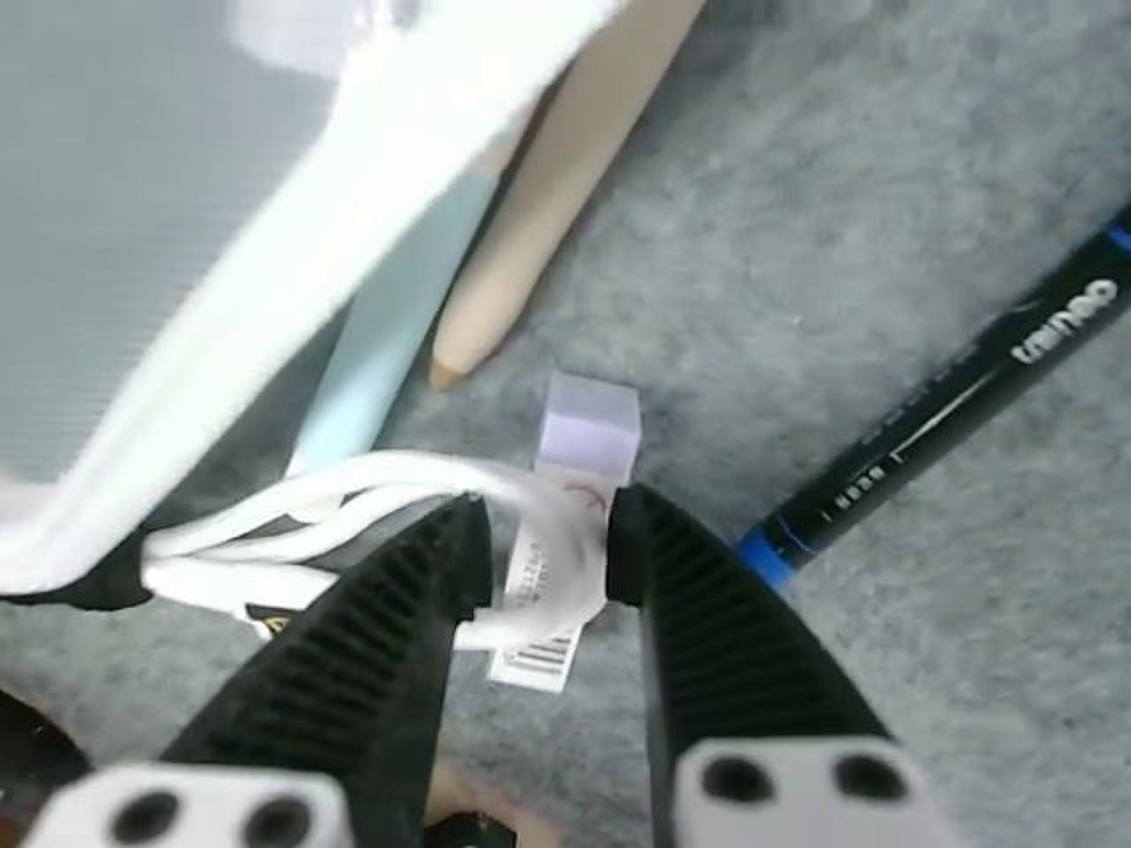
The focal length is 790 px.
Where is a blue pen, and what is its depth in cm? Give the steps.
Pixel: (955, 380)
Endpoints: (934, 378), (977, 428)
Apparent size = √((977 − 934)² + (428 − 378)²) = 66 px
Actual size ≈ 1.0 cm
Depth = focal length × actual size ÷ apparent size = 790 × 1.0 ÷ 66 = 12.0 cm
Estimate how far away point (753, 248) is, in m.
0.122
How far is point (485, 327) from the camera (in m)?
0.124
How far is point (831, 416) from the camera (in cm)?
13.5
